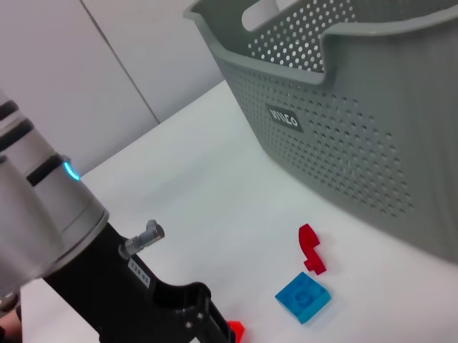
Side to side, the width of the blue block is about 3 cm.
